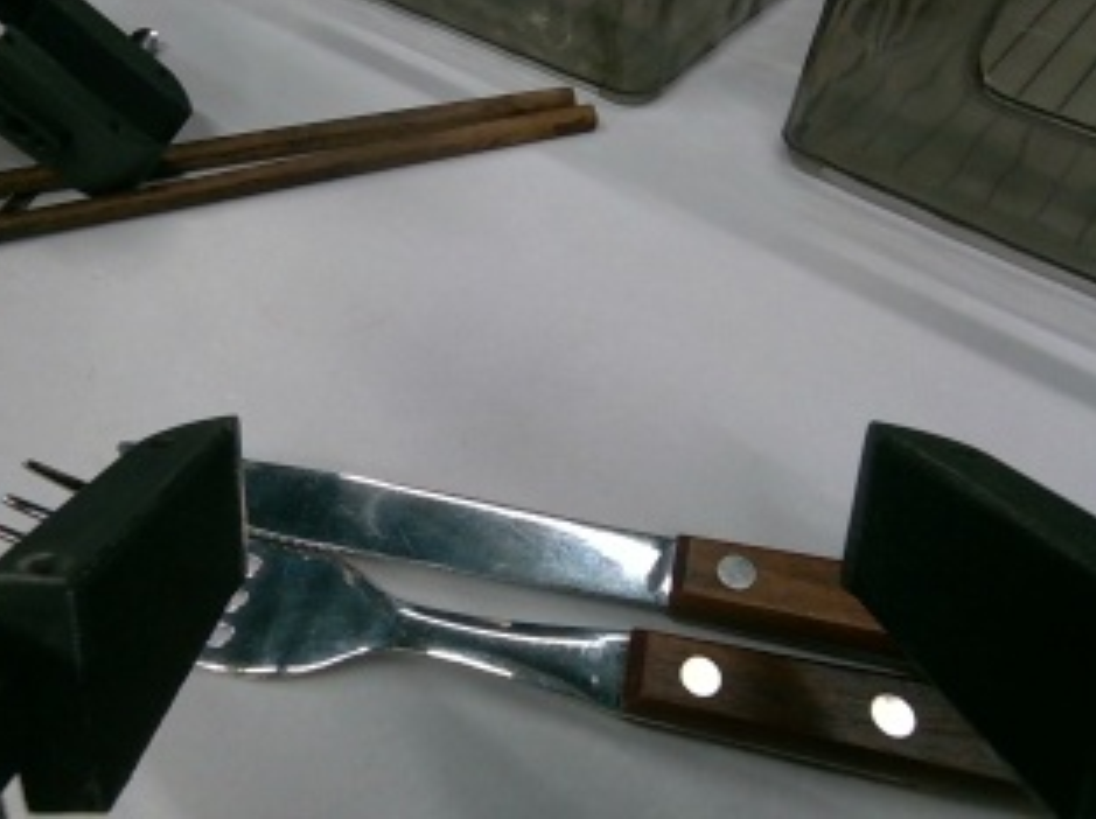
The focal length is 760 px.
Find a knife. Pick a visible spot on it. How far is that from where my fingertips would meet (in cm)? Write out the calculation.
Where the fingertips would meet: pixel (528, 443), depth: about 11.2 cm
Knife: pixel (754, 589), depth: about 12.0 cm
Ahead = object depth - fingertip depth = 12.0 - 11.2 = 0.8 cm
Right of the fingertips: about 3.7 cm
Down from the fingertips: about 2.4 cm
Distance = sqrt(ahead^2 + right^2 + down^2) = sqrt(0.8^2 + 3.7^2 + 2.4^2) = 4.5 cm
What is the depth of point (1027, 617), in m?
0.07
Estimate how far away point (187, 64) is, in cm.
24.1
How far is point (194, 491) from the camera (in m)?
0.07
